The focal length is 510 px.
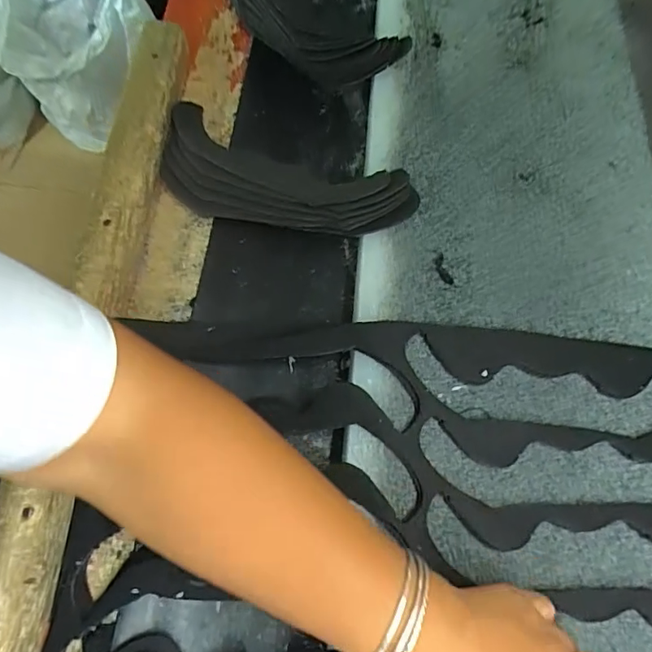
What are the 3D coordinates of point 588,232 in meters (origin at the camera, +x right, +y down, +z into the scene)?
(0.250, -0.089, 0.486)

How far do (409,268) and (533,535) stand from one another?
0.773 feet

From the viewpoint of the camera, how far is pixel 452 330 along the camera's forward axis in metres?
0.433

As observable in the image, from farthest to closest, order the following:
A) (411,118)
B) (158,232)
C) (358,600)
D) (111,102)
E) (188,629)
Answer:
1. (111,102)
2. (411,118)
3. (158,232)
4. (188,629)
5. (358,600)

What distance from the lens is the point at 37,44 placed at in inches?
48.14

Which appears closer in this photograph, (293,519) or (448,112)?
(293,519)

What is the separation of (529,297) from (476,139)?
0.593 ft

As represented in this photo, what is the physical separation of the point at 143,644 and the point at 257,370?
0.211 meters

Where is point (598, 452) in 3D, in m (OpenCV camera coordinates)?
(0.216, 0.100, 0.401)

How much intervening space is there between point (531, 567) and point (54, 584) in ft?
1.097

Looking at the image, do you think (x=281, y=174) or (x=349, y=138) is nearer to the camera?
(x=281, y=174)

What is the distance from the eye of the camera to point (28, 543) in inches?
12.84

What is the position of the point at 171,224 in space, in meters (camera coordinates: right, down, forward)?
(-0.144, -0.095, 0.471)

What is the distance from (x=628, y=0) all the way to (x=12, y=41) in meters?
1.317

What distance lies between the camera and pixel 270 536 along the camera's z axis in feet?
0.800

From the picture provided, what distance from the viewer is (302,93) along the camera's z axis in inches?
22.31

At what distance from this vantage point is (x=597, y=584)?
0.361m

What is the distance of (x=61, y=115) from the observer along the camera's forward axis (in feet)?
4.648

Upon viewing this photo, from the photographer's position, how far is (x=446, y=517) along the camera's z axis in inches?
14.66

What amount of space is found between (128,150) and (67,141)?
4.195 ft

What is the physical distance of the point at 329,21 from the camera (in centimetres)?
64.5

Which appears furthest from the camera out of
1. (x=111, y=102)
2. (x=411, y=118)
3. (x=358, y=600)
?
(x=111, y=102)

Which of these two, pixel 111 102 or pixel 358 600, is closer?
pixel 358 600
